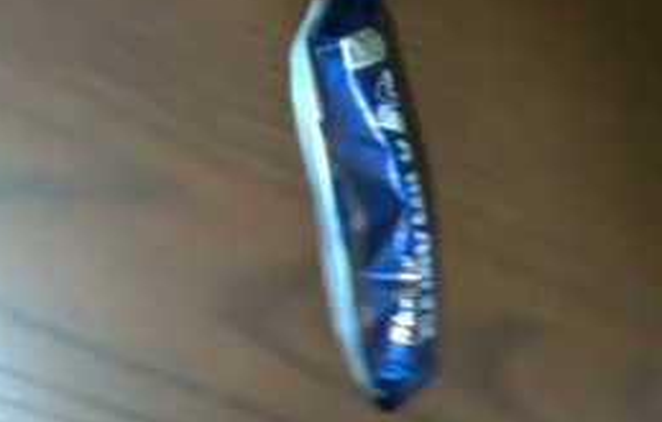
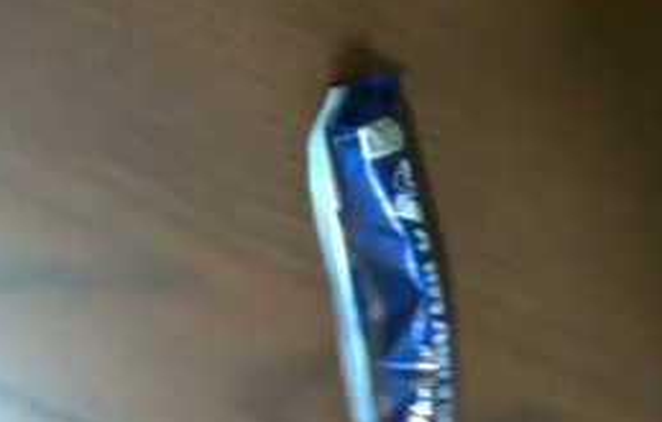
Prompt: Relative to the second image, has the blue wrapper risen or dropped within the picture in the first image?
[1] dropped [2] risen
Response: 2

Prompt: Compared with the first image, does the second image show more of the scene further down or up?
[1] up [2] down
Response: 1

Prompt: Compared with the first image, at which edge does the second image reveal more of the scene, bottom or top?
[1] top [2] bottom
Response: 1

